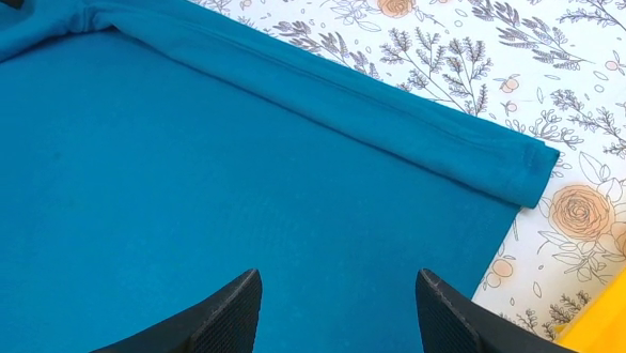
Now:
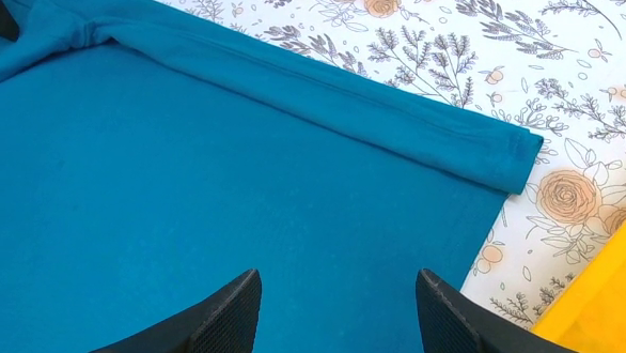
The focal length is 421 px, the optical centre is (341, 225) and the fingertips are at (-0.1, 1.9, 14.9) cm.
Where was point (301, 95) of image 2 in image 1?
[311, 95]
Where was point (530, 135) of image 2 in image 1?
[545, 148]
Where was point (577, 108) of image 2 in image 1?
[592, 121]
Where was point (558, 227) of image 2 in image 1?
[569, 243]
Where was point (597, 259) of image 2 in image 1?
[618, 280]
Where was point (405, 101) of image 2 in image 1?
[417, 106]
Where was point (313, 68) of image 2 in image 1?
[324, 68]
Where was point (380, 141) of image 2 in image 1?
[391, 147]
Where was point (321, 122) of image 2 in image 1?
[330, 124]
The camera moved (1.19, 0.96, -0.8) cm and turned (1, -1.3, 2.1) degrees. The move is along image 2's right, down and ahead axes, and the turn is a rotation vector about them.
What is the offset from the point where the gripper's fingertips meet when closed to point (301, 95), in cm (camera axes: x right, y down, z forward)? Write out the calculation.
Same point in image 1: (311, 95)
Lens distortion: small
Corrected for the turn = (311, 95) rotated by (-1, 1.3, -2.1) degrees = (316, 104)
Disparity in x = 316 − 301 = 15 px
Pixels from centre = 316 − 341 = -25 px
Depth = (focal length × move right − pixels from centre × move ahead) ÷ disparity = (421 × 1.19 − (-25) × (-0.8)) ÷ 15 = (500.99 − 20) ÷ 15 = 480.99 ÷ 15 = 32.1 cm
Right of the camera = (x − centre x) × depth ÷ focal length = (301 − 341) × 32.1 ÷ 421 = -3.0 cm
Down from the camera = (y − centre y) × depth ÷ focal length = (95 − 225) × 32.1 ÷ 421 = -9.9 cm
From the fingertips = (right, down, depth) − fingertips = (-3.0, -9.9, 32.1) − (-0.1, 1.9, 14.9) = (-2.9, -11.8, 17.2) cm
Between the fingers? no
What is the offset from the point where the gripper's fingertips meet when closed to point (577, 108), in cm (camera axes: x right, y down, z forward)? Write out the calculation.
Same point in image 1: (592, 121)
Lens distortion: small
Corrected for the turn = (592, 121) rotated by (-1, 1.3, -2.1) degrees = (600, 118)
Disparity in x = 600 − 577 = 23 px
Pixels from centre = 600 − 341 = 259 px
Depth = (focal length × move right − pixels from centre × move ahead) ÷ disparity = (421 × 1.19 − 259 × (-0.8)) ÷ 23 = (500.99 − (-207.2)) ÷ 23 = 708.19 ÷ 23 = 30.8 cm
Right of the camera ≈ 17.5 cm
Down from the camera ≈ -8.6 cm
From the fingertips = (right, down, depth) − fingertips = (17.5, -8.6, 30.8) − (-0.1, 1.9, 14.9) = (17.6, -10.5, 15.9) cm
Between the fingers? no
